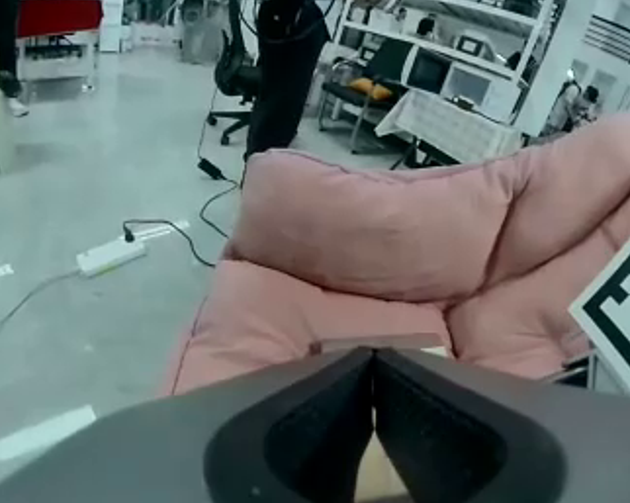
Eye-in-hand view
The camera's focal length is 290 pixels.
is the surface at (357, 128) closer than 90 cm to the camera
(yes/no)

No

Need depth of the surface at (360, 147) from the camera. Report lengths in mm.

2265 mm

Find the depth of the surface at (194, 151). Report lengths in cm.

164.9 cm

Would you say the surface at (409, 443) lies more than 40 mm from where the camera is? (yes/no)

Yes

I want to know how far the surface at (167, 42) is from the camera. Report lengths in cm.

376.3 cm

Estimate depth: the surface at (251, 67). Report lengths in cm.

157.7 cm

